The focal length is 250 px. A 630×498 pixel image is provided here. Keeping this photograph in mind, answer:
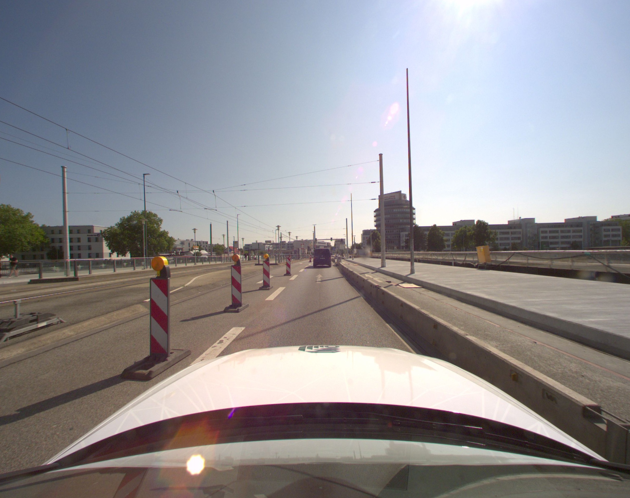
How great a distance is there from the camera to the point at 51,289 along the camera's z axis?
9.98 meters

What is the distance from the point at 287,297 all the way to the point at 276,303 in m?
0.91

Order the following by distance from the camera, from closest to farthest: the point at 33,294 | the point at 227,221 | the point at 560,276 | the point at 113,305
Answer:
the point at 113,305
the point at 33,294
the point at 560,276
the point at 227,221

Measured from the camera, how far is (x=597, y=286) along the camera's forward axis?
784 centimetres

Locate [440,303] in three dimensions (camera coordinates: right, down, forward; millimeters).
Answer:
(3644, 1544, 7264)

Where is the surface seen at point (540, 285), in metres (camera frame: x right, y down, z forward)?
(7.60, 1.22, 8.44)

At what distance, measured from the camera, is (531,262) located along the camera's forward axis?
1268 centimetres

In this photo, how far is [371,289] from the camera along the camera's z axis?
8.16 meters

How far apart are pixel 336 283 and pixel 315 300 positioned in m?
4.39

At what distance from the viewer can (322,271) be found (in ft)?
65.1

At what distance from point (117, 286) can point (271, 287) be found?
262 inches

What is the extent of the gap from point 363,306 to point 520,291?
198 inches

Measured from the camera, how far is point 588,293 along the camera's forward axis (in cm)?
682

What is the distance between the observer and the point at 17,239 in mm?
77736

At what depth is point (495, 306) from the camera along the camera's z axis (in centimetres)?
658

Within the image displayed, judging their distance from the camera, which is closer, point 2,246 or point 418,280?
point 418,280

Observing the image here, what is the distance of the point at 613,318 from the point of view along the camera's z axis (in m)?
4.60

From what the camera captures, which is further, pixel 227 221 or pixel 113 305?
pixel 227 221

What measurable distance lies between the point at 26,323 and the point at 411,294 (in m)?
9.60

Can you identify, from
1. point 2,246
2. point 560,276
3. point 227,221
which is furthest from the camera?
point 2,246

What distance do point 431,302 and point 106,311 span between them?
335 inches

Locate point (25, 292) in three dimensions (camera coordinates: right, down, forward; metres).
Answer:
(-10.76, 1.59, 9.33)

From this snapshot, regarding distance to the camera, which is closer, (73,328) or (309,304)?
(73,328)
